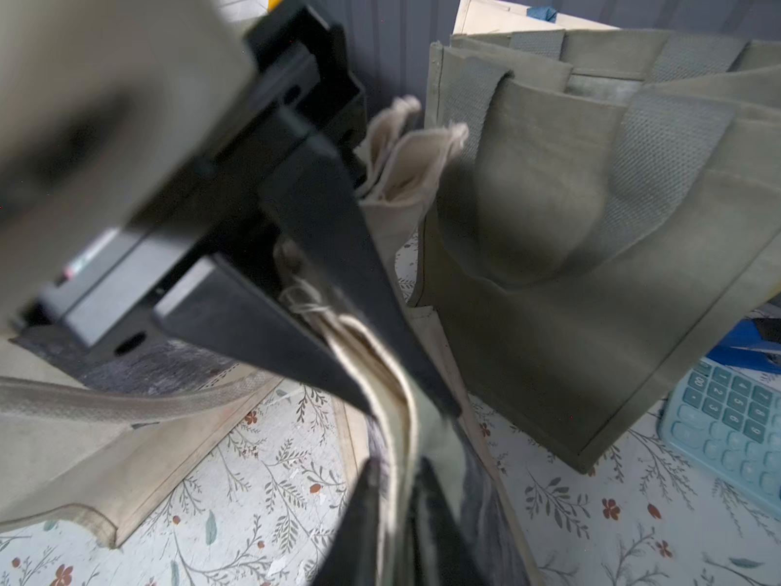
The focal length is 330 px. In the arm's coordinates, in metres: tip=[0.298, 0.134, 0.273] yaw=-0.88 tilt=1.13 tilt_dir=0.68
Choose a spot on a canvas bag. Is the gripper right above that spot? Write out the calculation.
Canvas bag: pixel (586, 283)
Where the gripper would land: (395, 537)
Error right in the picture: about 0.128 m
Error up in the picture: about 0.122 m
Picture right, in the arm's axes = (cos(yaw), sin(yaw)) = (cos(-0.88), sin(-0.88)) = (0.637, -0.771)
Picture up, in the arm's axes = (-sin(yaw), cos(yaw)) = (0.771, 0.637)
Move = error right * picture right + error up * picture up = 0.128 * (0.637, -0.771) + 0.122 * (0.771, 0.637) = (0.176, -0.021) m
Target = tip + move = (0.298, 0.134) + (0.176, -0.021) = (0.474, 0.113) m
Length of the move = sqrt(0.176^2 + (-0.021)^2) = 0.177 m
Lined up (within 0.02 m)? 0.177 >= 0.02, so no
